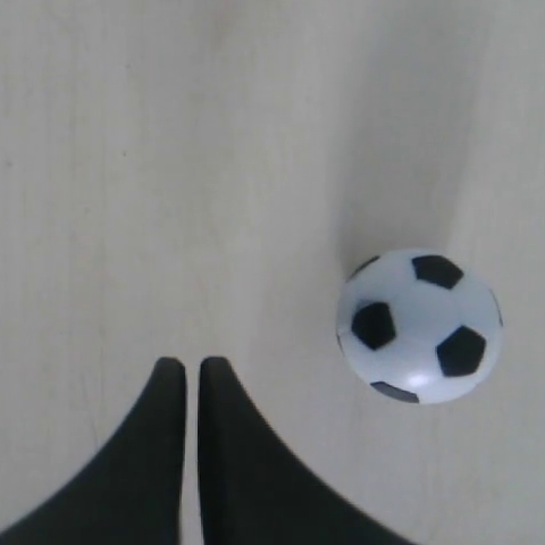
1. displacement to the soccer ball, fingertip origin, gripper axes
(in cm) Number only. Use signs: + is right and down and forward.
(4.5, -1.9, -0.1)
